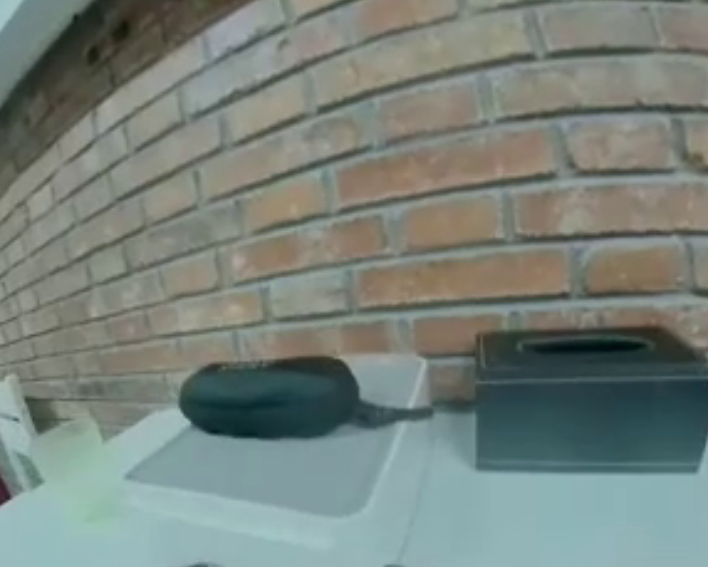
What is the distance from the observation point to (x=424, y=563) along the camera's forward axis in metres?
0.204

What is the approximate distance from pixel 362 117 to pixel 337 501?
37.6cm

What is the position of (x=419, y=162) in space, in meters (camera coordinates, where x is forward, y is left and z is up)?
(0.400, -0.068, 0.126)

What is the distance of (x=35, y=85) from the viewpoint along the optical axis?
0.565 m

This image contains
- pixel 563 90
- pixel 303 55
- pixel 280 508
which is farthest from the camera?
pixel 303 55

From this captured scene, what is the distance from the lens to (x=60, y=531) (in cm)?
25.8

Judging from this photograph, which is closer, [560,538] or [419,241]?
[560,538]

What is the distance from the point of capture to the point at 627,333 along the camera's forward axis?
331mm

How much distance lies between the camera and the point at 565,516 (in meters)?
0.228

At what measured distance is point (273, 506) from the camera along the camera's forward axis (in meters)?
0.168

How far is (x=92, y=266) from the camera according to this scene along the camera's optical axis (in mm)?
586

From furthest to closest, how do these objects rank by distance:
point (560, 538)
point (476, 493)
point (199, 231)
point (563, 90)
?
point (199, 231)
point (563, 90)
point (476, 493)
point (560, 538)

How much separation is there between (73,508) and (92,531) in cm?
3.4

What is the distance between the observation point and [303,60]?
419 mm

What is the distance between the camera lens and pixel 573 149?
35.2 centimetres

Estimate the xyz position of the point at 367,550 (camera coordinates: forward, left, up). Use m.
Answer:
(0.162, -0.011, -0.137)

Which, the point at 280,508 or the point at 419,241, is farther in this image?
the point at 419,241

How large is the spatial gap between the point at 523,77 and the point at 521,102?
2.5 cm

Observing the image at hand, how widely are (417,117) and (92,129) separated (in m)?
0.506

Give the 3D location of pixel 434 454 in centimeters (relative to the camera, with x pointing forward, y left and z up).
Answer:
(34.0, -8.3, -16.3)

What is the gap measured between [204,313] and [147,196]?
0.198m

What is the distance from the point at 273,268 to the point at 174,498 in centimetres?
32.0

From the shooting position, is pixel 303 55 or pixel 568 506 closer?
pixel 568 506
